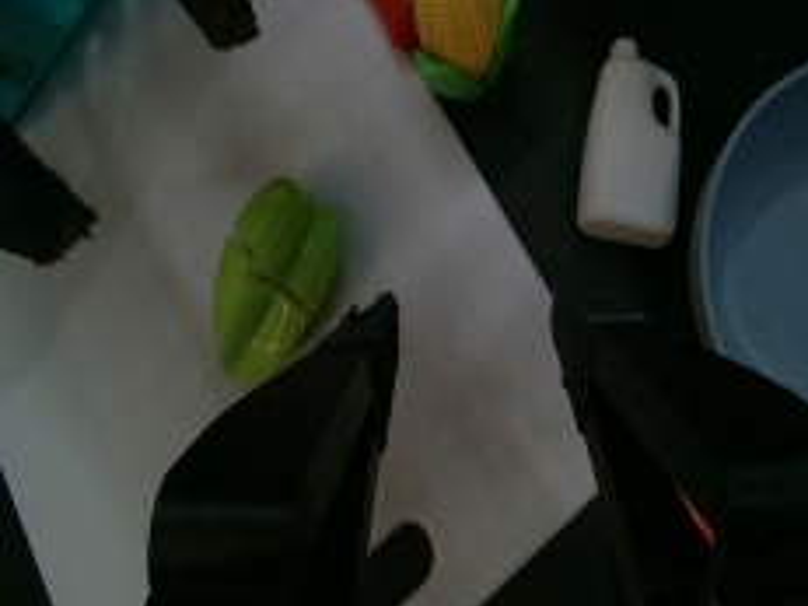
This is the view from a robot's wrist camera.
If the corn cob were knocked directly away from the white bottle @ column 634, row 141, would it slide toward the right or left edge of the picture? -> left
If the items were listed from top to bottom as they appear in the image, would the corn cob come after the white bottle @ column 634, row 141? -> no
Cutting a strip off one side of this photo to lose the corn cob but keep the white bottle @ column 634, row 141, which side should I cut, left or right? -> left
